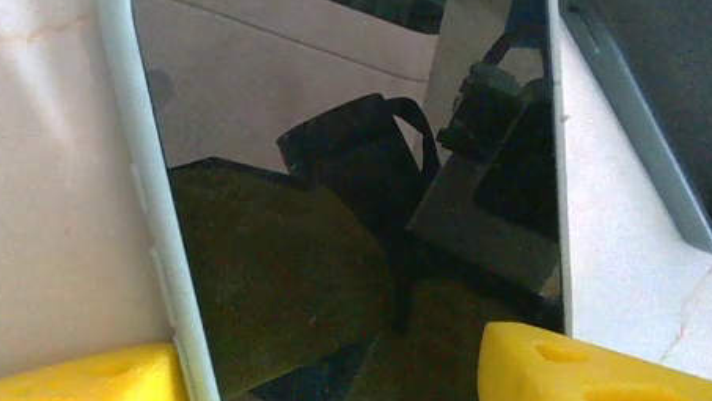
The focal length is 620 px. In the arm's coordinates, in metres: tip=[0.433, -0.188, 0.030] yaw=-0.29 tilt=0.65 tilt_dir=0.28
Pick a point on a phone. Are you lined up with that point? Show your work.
Phone: pixel (348, 219)
Where the gripper would land if lowered vertically: (327, 355)
Error right in the picture ≈ 0.003 m
Error up in the picture ≈ 0.022 m
Picture right, in the arm's axes = (cos(yaw), sin(yaw)) = (cos(-0.29), sin(-0.29)) = (0.958, -0.286)
Picture up, in the arm's axes = (-sin(yaw), cos(yaw)) = (0.286, 0.958)
Move = error right × picture right + error up × picture up = 0.003 × (0.958, -0.286) + 0.022 × (0.286, 0.958) = (0.009, 0.020) m
Target = tip + move = (0.433, -0.188) + (0.009, 0.020) = (0.442, -0.168) m
Length of the move = √(0.009² + 0.020²) = 0.022 m
Lined up (within 0.02 m)? 0.022 ≥ 0.02, so no
